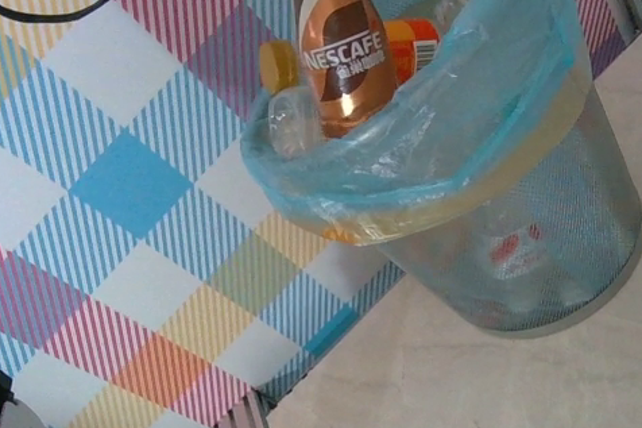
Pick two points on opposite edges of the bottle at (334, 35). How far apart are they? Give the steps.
Physical span ≈ 5.4 cm
Opposite edges: (299, 47), (381, 21)
Span in pixels = sqrt((381 - 299)^2 + (47 - 21)^2) = 86 px
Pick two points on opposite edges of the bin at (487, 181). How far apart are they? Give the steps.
Physical span ≈ 25.3 cm
Opposite edges: (274, 206), (599, 102)
Span in pixels = sqrt((599 - 274)^2 + (206 - 102)^2) = 341 px
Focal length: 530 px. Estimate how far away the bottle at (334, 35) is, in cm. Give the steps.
Distance from the camera = focal length * physical span / span in pixels = 530 * 5.4 / 86 = 33.3 cm
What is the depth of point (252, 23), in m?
0.534
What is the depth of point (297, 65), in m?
0.407
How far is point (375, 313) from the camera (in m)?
0.666
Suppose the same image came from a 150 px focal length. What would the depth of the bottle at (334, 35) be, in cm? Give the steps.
Distance from the camera = focal length * physical span / span in pixels = 150 * 5.4 / 86 = 9.4 cm
